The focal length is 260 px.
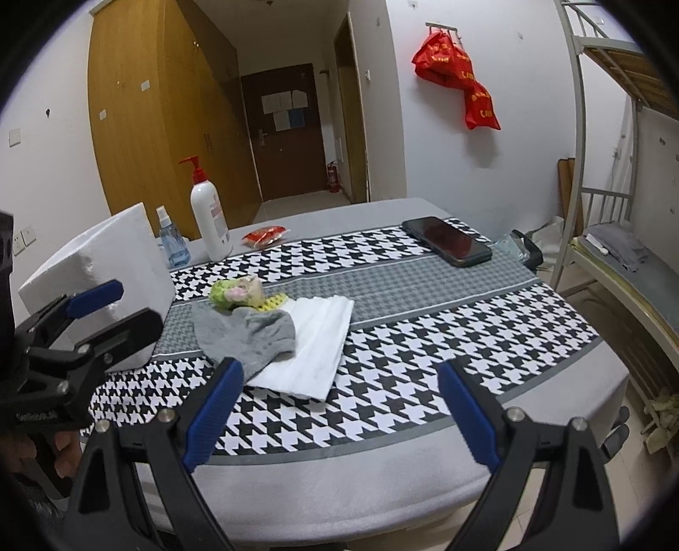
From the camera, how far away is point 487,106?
98.2 cm

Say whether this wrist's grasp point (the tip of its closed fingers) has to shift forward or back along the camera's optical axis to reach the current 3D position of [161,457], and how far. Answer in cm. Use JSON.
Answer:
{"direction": "back", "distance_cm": 8.2}

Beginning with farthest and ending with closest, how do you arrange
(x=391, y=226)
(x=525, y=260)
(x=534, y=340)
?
1. (x=525, y=260)
2. (x=391, y=226)
3. (x=534, y=340)

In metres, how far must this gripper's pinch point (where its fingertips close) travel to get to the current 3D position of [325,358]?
0.083

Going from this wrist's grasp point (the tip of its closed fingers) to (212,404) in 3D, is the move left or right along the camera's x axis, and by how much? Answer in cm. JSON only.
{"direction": "left", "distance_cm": 4.6}

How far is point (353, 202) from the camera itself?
2.958m

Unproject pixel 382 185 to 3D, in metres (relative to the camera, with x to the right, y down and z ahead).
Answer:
(0.302, -0.728, 1.719)

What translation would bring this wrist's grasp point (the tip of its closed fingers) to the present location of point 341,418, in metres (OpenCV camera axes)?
(0.000, 0.064, 0.053)

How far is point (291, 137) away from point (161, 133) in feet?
8.754

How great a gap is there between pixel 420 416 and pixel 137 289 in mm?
337

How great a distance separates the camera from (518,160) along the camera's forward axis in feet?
4.164

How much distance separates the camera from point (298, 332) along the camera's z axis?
0.236 metres

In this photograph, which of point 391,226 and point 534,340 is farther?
point 391,226

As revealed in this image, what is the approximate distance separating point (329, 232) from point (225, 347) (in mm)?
311

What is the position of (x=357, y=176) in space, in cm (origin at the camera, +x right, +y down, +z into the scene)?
(19.0, -126.0, 272.0)

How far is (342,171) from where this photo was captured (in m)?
3.165

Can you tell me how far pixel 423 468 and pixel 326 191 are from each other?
3.972m

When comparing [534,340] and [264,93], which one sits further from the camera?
[264,93]

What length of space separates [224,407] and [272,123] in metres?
3.991

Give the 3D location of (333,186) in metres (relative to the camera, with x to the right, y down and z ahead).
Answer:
(-0.093, -1.483, 3.585)

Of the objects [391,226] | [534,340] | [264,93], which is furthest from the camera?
[264,93]

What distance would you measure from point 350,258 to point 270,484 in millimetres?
314

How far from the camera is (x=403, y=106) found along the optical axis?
3.488 feet

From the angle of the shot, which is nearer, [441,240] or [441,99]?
[441,240]

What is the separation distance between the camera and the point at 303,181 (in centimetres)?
369.0

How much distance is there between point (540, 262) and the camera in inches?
47.79

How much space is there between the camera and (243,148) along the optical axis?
2826mm
